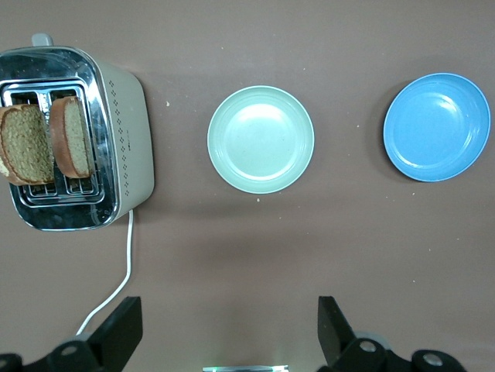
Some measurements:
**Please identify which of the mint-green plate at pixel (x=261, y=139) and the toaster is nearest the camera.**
toaster

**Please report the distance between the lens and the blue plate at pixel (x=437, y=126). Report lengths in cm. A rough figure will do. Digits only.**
56

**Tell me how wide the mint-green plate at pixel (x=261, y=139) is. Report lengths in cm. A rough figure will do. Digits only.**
20

